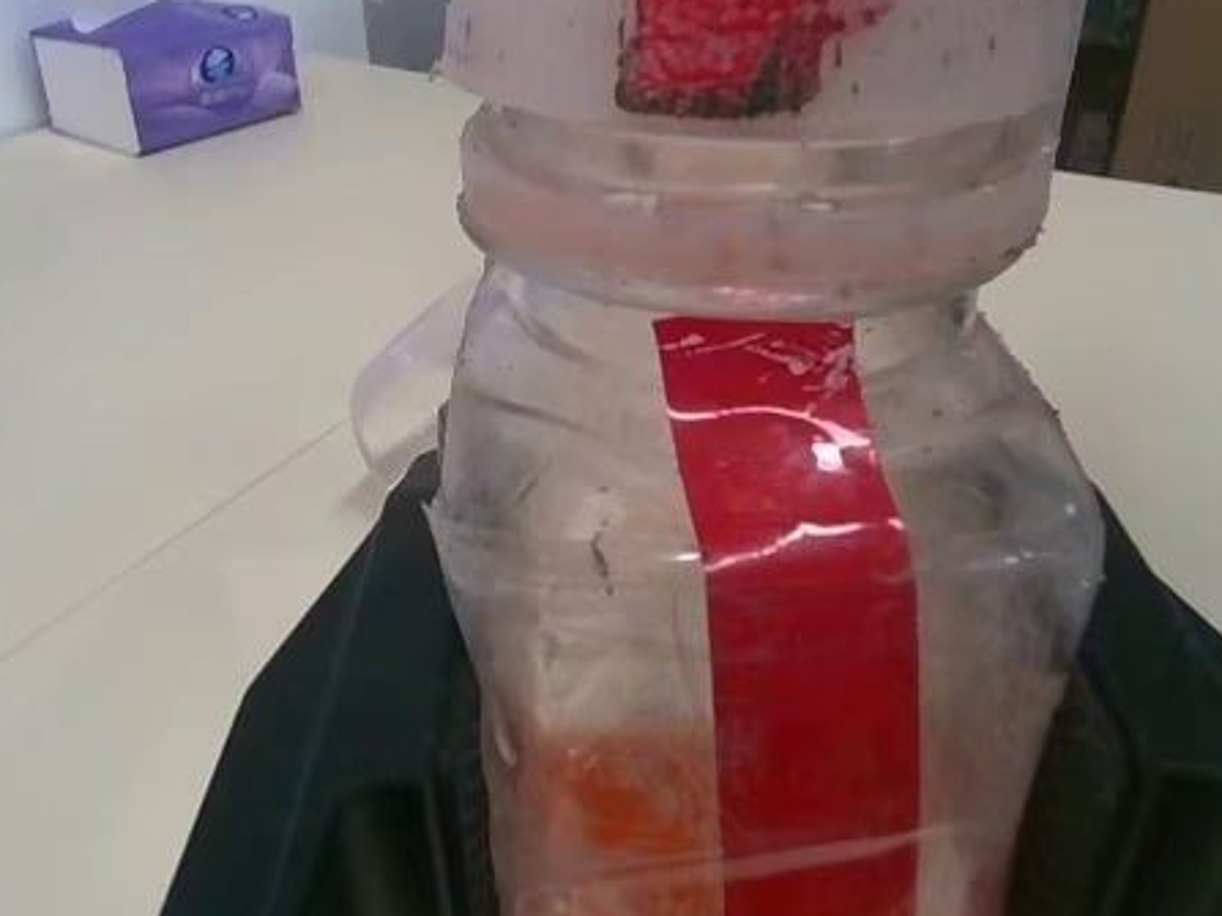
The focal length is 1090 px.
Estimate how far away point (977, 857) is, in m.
0.066
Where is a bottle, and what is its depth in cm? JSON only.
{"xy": [769, 520], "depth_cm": 6.0}
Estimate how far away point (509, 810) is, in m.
0.067
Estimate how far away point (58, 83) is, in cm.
62.1
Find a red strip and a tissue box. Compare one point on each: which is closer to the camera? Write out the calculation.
Red strip: at (810, 589), depth ≈ 5.8 cm
Tissue box: at (184, 69), depth ≈ 60.9 cm
Depths: 5.8 < 60.9
Closer to the camera: red strip
